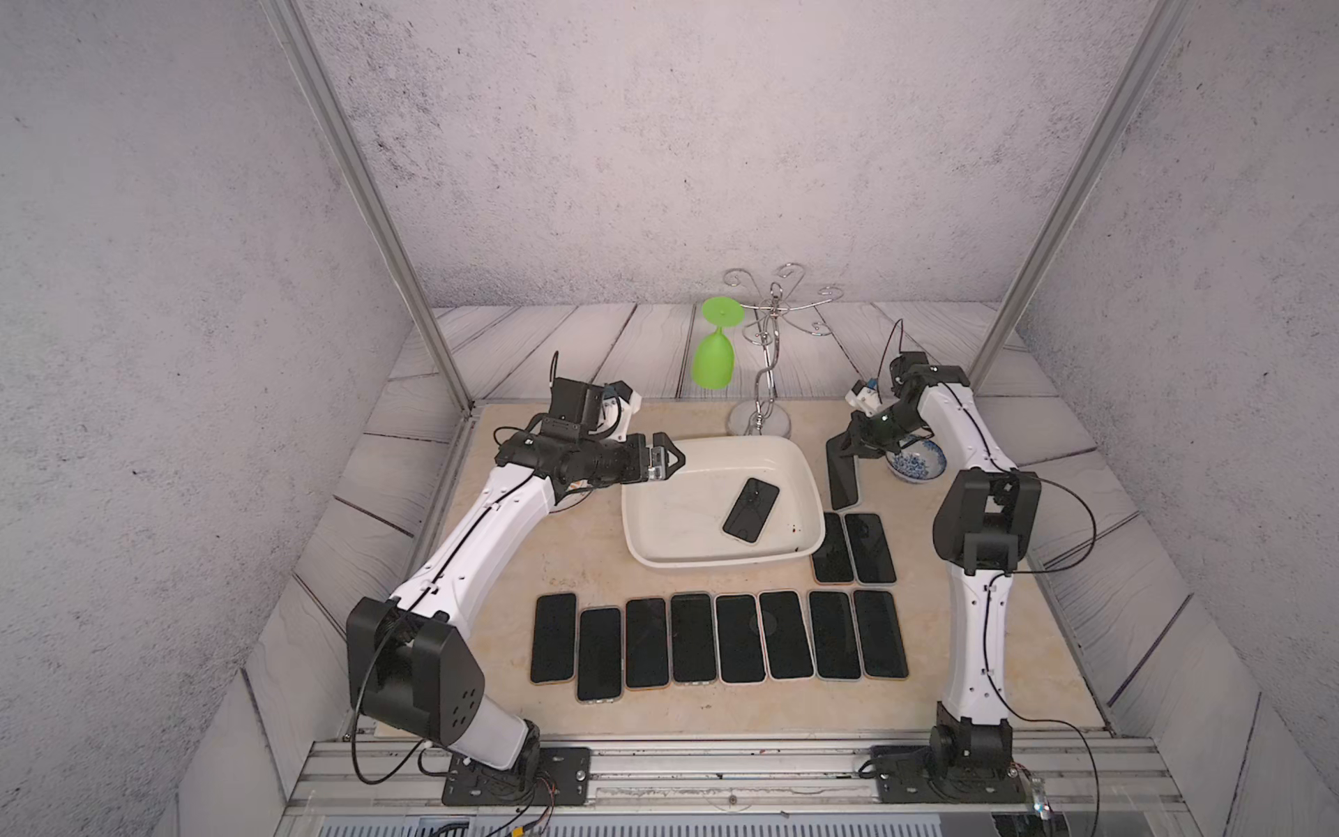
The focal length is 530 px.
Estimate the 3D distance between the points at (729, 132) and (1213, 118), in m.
0.630
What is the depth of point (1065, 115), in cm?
82.2
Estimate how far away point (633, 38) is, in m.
0.748
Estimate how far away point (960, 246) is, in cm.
99.0
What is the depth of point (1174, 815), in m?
0.721
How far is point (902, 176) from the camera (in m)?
0.894
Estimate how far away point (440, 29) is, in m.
0.738
